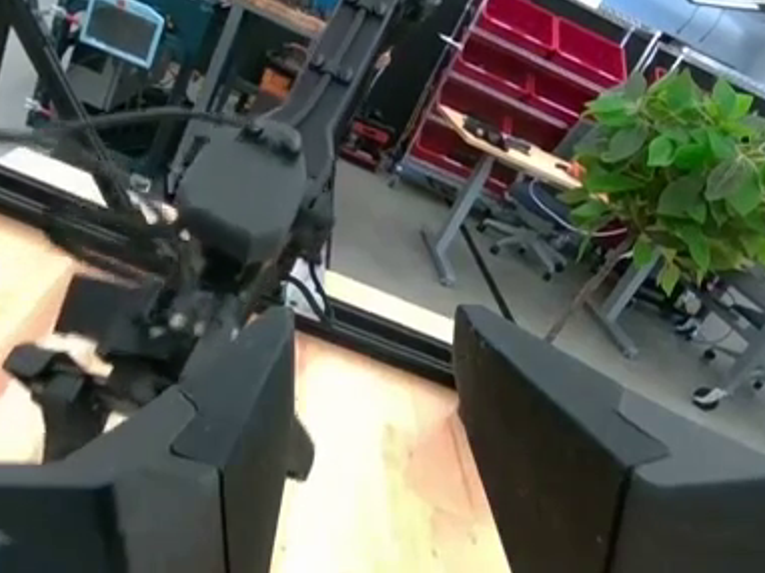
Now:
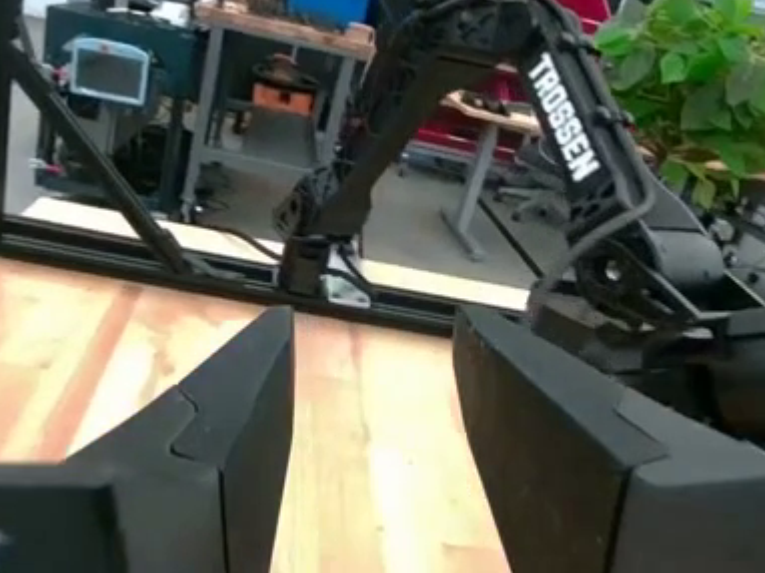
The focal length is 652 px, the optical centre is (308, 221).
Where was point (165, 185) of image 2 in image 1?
[155, 150]
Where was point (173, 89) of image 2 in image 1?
[183, 57]
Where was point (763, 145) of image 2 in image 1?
[732, 243]
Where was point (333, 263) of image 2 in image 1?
[297, 270]
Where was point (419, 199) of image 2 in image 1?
[403, 214]
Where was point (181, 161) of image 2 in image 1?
[176, 129]
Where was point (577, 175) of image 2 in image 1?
moved
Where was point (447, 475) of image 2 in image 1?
[361, 505]
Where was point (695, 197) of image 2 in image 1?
[660, 278]
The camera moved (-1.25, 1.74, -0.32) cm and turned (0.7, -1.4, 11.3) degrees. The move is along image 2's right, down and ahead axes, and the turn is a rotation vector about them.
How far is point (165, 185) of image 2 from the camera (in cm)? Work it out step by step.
Same point in image 1: (155, 150)
Lens distortion: small
With the camera's turn undone = (155, 150) rotated by (-0.7, 1.4, -11.3) degrees = (162, 188)
Disparity in x = 162 - 165 = -3 px, too small to triangulate
Estimated depth ~ 285.4 cm
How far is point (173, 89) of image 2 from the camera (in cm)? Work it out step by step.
Same point in image 1: (183, 57)
Lens distortion: small
With the camera's turn undone = (183, 57) rotated by (-0.7, 1.4, -11.3) degrees = (171, 92)
Disparity in y = 92 - 89 = 3 px, too small to triangulate
Estimated depth ~ 268.0 cm
